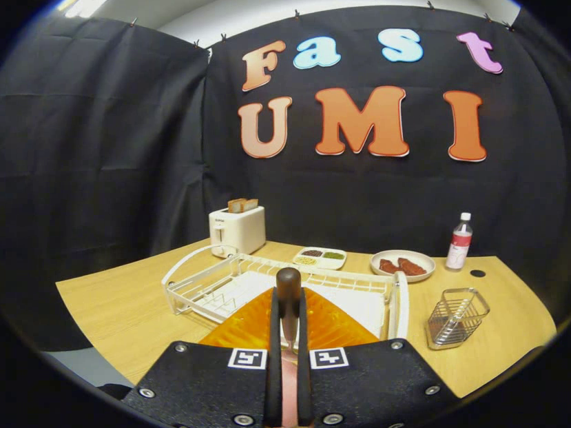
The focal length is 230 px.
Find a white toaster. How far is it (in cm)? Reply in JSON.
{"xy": [237, 229], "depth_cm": 60.0}
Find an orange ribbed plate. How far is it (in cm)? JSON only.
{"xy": [243, 335], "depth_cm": 8.5}
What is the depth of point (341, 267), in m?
0.57
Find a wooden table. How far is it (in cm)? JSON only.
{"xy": [115, 304], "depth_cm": 31.1}
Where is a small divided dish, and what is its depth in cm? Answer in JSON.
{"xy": [320, 258], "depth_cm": 62.7}
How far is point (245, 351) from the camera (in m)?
0.07
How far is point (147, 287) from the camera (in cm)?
41.5
